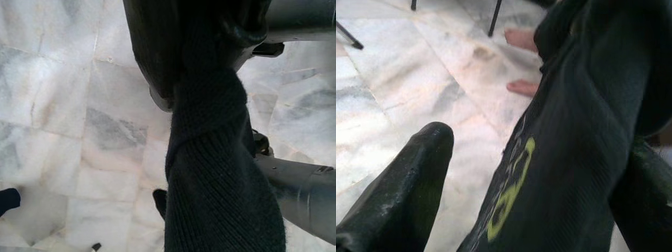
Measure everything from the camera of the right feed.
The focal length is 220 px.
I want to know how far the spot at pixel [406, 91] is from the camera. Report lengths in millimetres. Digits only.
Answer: 819
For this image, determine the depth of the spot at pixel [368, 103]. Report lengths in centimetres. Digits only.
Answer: 75.4
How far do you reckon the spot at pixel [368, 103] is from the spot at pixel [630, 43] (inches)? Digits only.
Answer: 33.9
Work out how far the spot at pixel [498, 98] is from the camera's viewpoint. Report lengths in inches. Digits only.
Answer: 36.8
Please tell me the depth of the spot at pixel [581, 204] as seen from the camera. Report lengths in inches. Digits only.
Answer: 2.4
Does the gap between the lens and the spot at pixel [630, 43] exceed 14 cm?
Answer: no
